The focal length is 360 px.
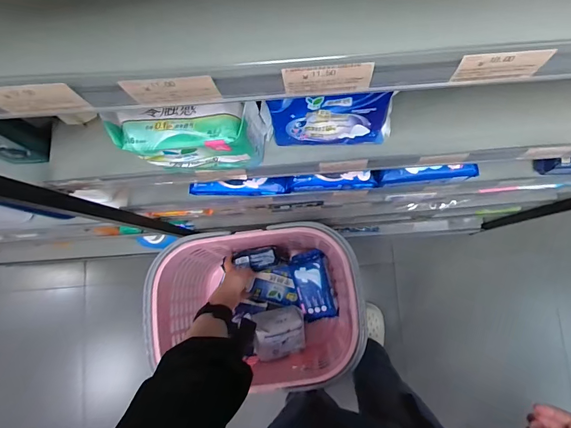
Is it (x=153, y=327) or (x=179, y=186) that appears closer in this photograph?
(x=179, y=186)

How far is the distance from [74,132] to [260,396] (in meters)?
0.525

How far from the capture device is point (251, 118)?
1.229 feet

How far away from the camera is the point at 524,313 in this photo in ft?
5.457

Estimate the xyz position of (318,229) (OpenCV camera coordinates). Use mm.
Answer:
(70, 32, 741)

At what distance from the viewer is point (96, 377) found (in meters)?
1.750

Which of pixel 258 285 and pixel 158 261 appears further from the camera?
pixel 258 285

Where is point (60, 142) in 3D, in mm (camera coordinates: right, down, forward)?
(-265, -85, 459)

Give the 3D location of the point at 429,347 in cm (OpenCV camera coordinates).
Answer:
(65.1, 60.3, 158.4)

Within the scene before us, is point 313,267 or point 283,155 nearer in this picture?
point 283,155

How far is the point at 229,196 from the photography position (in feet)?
1.893

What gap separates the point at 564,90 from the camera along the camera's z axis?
413 mm

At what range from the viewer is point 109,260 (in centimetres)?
148.2

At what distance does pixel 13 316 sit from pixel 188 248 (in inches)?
42.78

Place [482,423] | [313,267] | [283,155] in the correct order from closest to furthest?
[283,155] → [313,267] → [482,423]

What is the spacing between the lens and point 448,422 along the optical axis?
5.255 feet

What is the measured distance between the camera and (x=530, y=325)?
5.410 feet

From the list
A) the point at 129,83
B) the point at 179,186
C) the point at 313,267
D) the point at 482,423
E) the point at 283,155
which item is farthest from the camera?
the point at 482,423

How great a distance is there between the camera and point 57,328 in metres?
1.569

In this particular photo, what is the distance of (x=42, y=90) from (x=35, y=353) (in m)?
1.747

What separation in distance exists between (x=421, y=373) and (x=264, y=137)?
1.566 meters

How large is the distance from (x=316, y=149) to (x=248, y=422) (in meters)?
0.505

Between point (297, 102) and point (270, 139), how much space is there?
94mm
